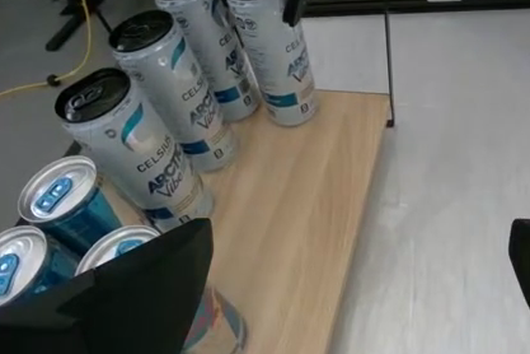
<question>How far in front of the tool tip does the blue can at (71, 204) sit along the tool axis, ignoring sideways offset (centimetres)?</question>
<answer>approximately 12.7 centimeters</answer>
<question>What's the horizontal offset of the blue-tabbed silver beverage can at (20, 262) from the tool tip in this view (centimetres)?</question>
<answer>17.8 centimeters left</answer>
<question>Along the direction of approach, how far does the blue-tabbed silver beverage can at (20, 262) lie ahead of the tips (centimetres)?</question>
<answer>approximately 9.9 centimeters</answer>
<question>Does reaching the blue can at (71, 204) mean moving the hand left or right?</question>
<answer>left</answer>
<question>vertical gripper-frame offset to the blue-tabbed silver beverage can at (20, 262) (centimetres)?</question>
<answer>7.5 centimeters down</answer>
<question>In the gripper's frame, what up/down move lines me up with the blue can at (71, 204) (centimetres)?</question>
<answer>5.2 centimeters down</answer>
